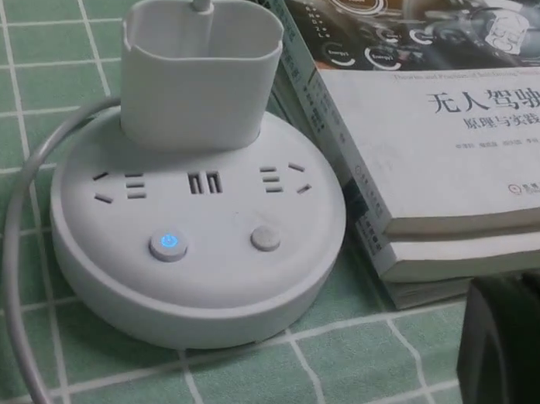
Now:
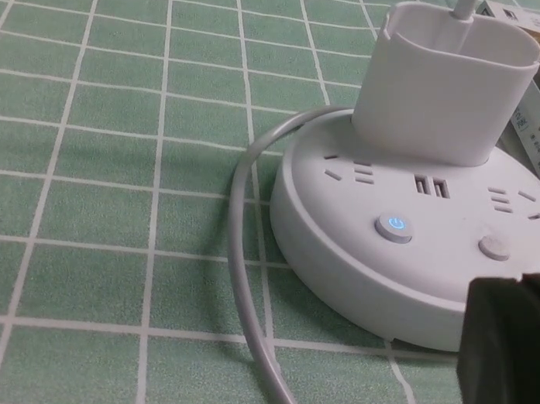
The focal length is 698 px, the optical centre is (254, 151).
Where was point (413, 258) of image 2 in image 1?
[189, 274]
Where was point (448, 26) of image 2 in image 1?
[190, 20]
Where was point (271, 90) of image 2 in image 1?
[43, 86]
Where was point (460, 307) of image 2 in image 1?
[237, 313]
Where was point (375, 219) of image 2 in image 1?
[148, 240]
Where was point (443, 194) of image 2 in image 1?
[217, 188]
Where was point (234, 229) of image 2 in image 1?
[12, 277]
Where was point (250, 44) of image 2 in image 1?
[14, 30]
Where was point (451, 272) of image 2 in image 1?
[226, 278]
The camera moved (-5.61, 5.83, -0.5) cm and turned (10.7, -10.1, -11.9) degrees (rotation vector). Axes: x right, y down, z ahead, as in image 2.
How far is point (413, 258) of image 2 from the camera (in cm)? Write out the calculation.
Match in image 1: (189, 274)
Lens distortion: small
Corrected for the turn = (189, 274) rotated by (-10.7, 10.1, 11.9) degrees = (273, 409)
Shift in y = 409 - 258 = 151 px
Pixels from centre = 409 - 151 = 258 px
Depth = (focal length × move down - pixels from centre × move ahead) / shift = (698 × 5.83 - 258 × (-0.5)) / 151 = (4069.34 - (-129)) / 151 = 4198.34 / 151 = 27.8 cm
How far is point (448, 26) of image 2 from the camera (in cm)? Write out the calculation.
Match in image 1: (190, 20)
Lens distortion: small
Corrected for the turn = (190, 20) rotated by (-10.7, 10.1, 11.9) degrees = (327, 154)
Shift in y = 154 - 26 = 128 px
Pixels from centre = 154 - 151 = 3 px
Depth = (focal length × move down - pixels from centre × move ahead) / shift = (698 × 5.83 - 3 × (-0.5)) / 128 = (4069.34 - (-1.5)) / 128 = 4070.84 / 128 = 31.8 cm
